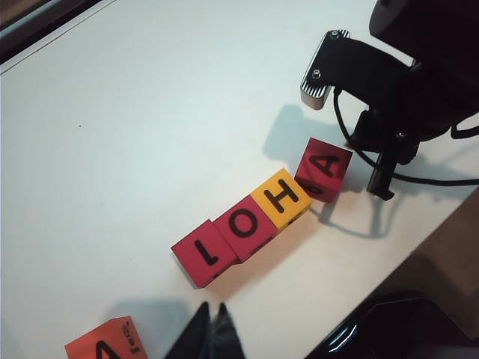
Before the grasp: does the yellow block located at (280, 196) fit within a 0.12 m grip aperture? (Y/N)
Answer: Y
